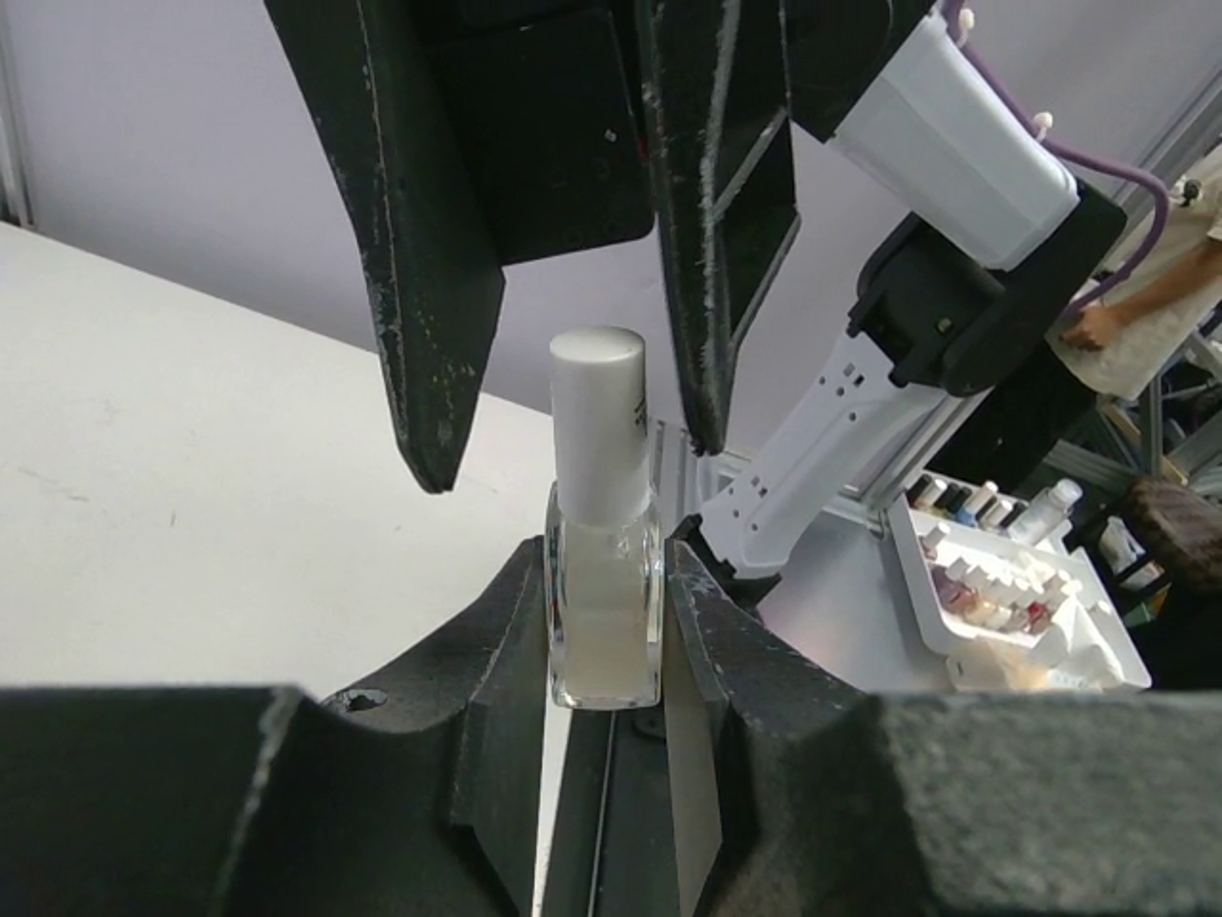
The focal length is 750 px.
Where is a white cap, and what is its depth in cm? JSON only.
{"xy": [600, 421], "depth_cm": 12.2}
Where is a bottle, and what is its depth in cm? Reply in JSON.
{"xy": [604, 562], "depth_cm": 12.9}
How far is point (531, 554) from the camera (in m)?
0.135
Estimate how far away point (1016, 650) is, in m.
0.730
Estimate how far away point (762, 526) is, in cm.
53.3
